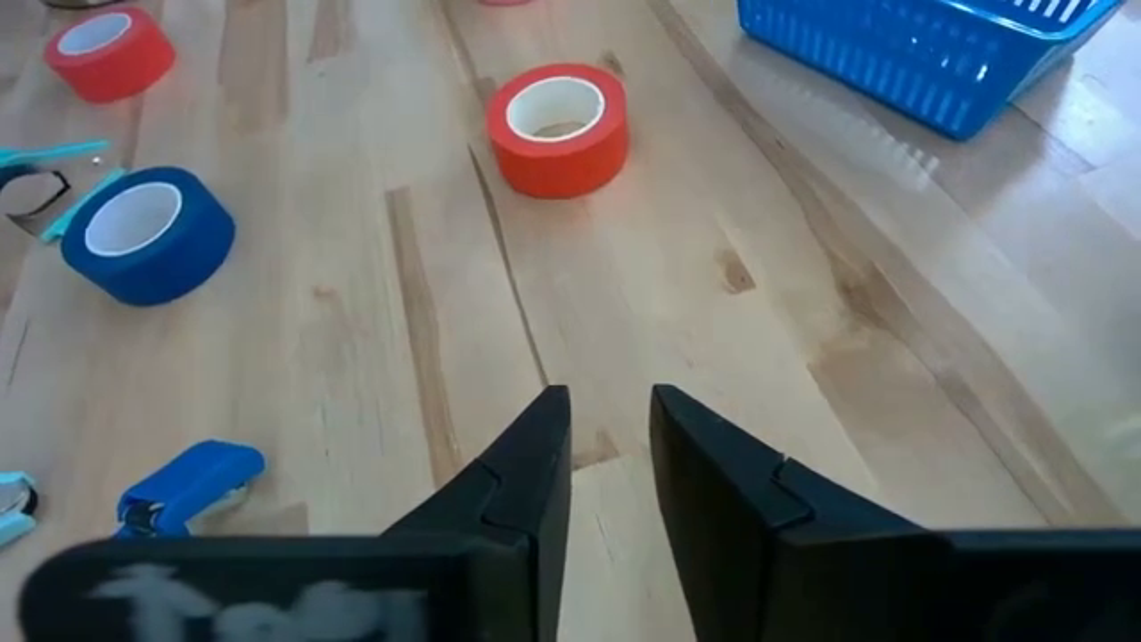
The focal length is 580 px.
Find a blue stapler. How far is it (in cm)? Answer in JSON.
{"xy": [197, 487], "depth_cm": 17.2}
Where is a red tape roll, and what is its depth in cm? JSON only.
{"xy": [560, 163], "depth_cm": 23.6}
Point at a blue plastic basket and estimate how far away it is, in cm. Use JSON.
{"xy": [945, 56], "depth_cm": 21.8}
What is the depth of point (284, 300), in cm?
24.2
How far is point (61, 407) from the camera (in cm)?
22.6
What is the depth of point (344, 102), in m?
0.31
